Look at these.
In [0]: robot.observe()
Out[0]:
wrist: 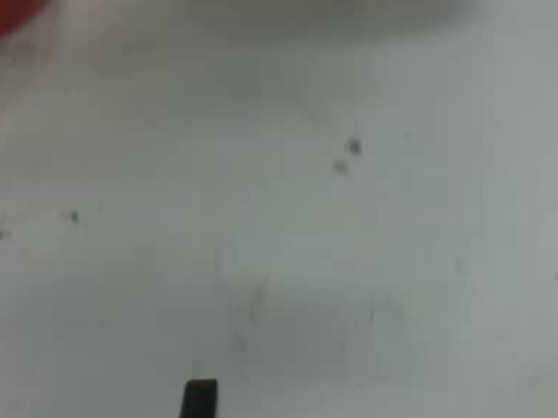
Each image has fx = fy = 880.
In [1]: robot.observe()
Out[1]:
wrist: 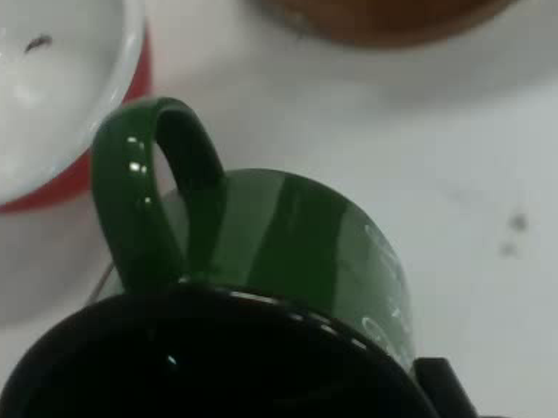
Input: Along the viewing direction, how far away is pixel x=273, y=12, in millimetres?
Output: I'd estimate 406 mm.
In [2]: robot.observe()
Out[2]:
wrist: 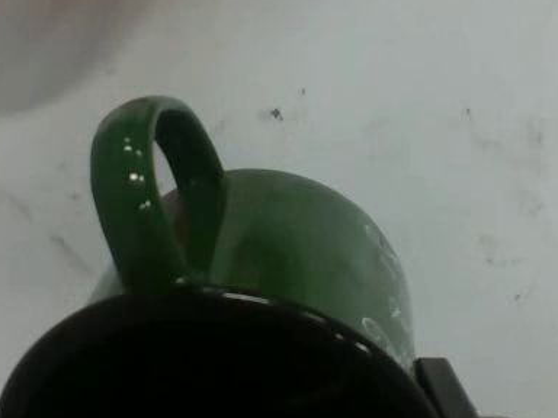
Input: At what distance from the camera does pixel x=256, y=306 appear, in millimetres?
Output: Its depth is about 129 mm.
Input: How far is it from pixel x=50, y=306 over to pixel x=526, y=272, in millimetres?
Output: Roughly 185 mm in a straight line.
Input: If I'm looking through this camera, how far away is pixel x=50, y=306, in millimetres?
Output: It's 354 mm away.
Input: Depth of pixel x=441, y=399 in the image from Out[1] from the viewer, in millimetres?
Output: It's about 156 mm away.
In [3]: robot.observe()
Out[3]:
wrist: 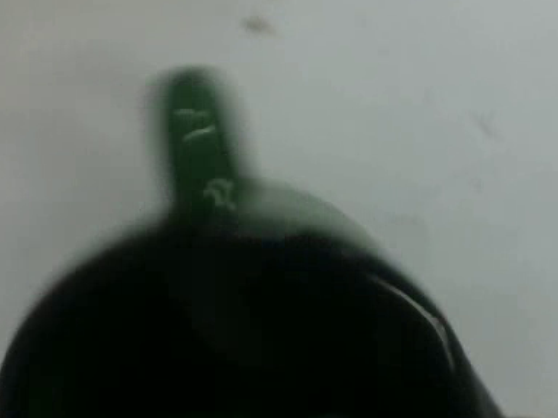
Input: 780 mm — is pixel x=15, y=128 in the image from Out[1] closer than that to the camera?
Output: yes
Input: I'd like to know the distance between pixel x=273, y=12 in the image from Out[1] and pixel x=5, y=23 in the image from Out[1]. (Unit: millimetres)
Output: Around 129 mm, point to point.
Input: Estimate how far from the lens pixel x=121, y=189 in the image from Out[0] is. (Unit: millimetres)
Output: About 401 mm.
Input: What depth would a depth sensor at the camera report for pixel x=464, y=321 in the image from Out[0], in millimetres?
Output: I'd estimate 359 mm.
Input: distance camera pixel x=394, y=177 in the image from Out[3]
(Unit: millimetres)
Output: It's roughly 241 mm from the lens.
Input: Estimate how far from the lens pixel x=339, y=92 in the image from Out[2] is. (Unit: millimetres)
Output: Its depth is about 324 mm.
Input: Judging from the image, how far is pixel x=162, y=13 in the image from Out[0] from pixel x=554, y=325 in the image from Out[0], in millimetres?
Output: Looks like 235 mm.
